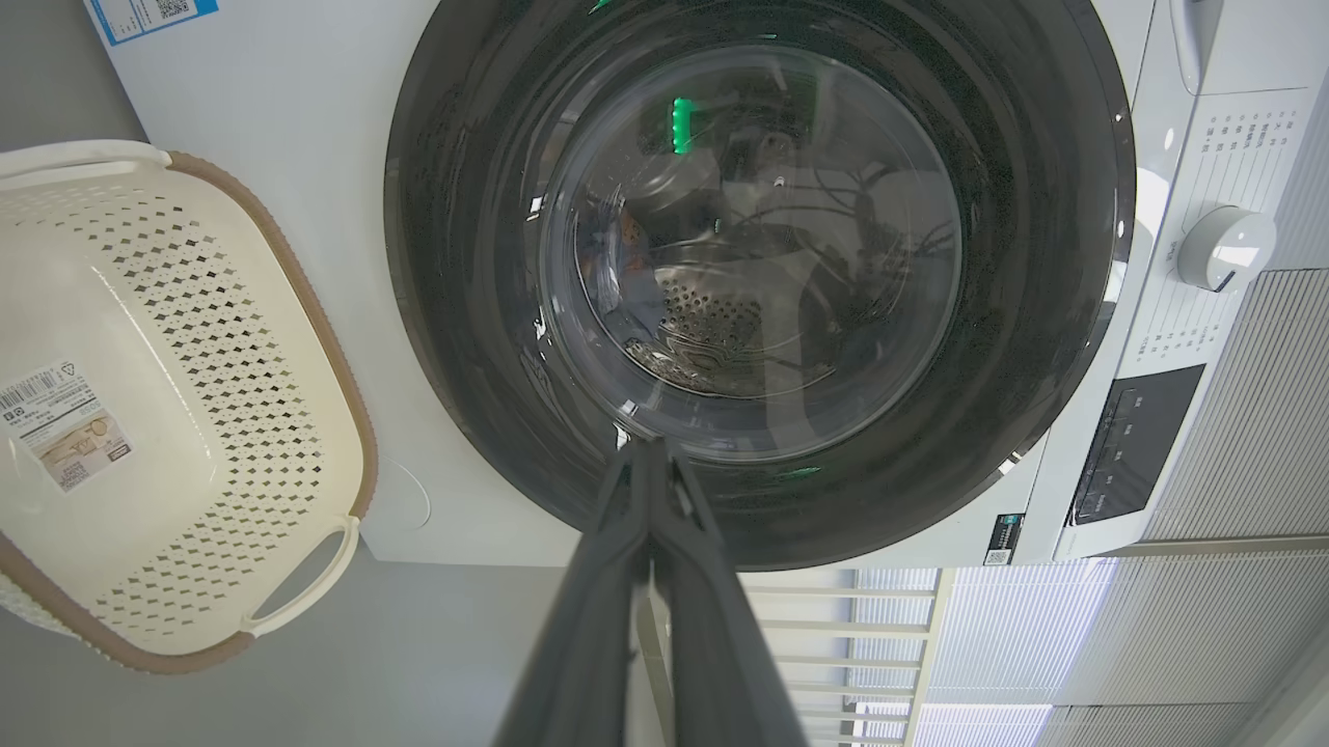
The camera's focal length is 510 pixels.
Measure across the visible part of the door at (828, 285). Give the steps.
Real span ≈ 44.3 cm
Endpoints: (395, 285), (1107, 285)
Apparent span = 1107 − 395 = 712 px
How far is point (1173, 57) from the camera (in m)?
0.252
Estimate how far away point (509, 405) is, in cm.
37.8
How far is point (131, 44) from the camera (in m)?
0.326
